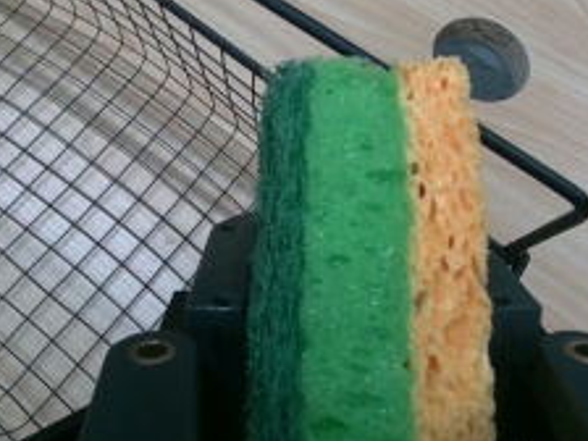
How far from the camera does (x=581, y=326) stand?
24.1cm

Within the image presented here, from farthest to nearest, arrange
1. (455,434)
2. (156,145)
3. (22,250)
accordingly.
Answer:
(156,145) → (22,250) → (455,434)

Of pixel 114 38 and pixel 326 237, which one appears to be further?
pixel 114 38

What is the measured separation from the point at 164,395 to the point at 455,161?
0.145 feet

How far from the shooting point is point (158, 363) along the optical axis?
0.07 m

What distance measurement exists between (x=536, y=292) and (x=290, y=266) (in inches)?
8.17

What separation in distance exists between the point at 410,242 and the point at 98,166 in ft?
0.66

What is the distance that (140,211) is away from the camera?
0.24 metres

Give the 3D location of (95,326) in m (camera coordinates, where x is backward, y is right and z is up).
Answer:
(-0.219, -0.077, -0.041)

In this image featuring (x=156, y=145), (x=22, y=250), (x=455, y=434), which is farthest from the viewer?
(x=156, y=145)

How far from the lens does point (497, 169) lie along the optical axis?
26.3 centimetres

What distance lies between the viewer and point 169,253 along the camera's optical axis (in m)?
0.23

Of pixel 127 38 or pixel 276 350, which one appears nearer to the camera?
pixel 276 350

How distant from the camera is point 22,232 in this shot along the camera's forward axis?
8.99 inches

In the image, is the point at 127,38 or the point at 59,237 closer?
the point at 59,237

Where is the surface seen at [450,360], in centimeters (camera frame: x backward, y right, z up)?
(-6.3, 1.7, -1.6)

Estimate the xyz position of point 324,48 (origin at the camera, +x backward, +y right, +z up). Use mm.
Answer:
(-275, 14, 83)

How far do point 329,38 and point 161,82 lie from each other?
0.526 feet

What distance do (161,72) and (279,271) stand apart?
0.21m

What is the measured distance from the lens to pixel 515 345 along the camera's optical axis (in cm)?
7.5

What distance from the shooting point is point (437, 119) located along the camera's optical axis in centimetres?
7.2

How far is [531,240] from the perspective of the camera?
0.500 feet

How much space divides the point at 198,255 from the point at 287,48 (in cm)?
11.1
